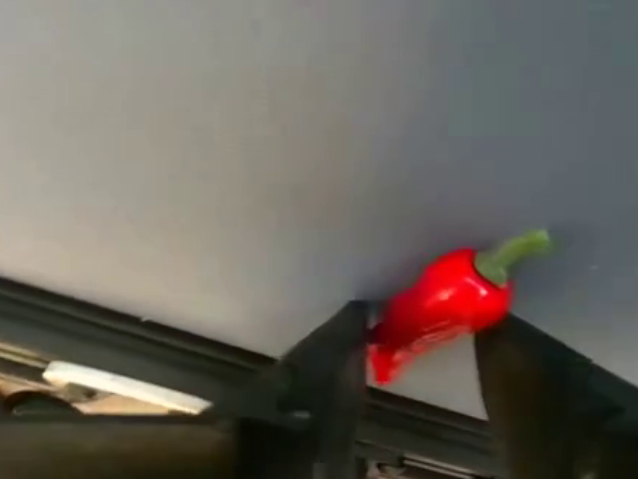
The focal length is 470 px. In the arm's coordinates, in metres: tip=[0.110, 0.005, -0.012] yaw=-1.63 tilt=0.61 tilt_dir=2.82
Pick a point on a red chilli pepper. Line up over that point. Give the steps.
Red chilli pepper: at (444, 301)
Spot straight below the gripper: (426, 322)
Offset right in the image ≈ 0.003 m
Offset up in the image ≈ 0.015 m
Image right, in the arm's axes = (cos(yaw), sin(yaw)) = (cos(-1.63), sin(-1.63)) = (-0.059, -0.998)
Image up, in the arm's axes = (-sin(yaw), cos(yaw)) = (0.998, -0.059)
Move = offset right · image right + offset up · image up = 0.003 · (-0.059, -0.998) + 0.015 · (0.998, -0.059) = (0.015, -0.004) m
Goal = tip + move = (0.110, 0.005) + (0.015, -0.004) = (0.125, 0.001) m
Length of the move = √(0.015² + (-0.004)²) = 0.016 m
Lined up before moving (within 0.02 m)? 0.016 < 0.02, so yes
